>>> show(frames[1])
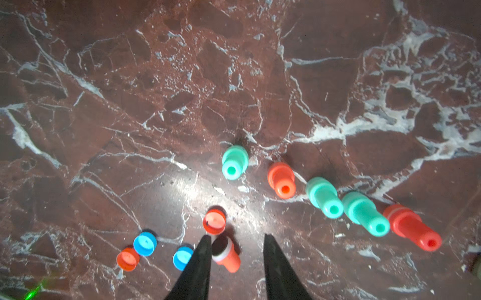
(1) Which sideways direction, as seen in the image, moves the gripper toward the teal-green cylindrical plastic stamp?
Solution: Right
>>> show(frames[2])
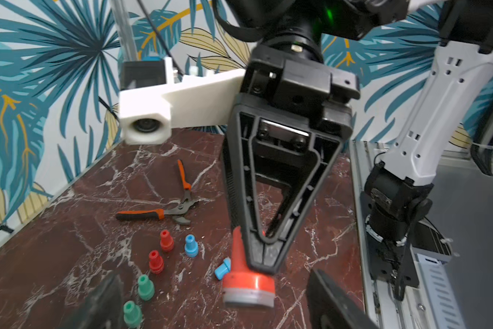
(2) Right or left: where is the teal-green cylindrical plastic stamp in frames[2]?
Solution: Left
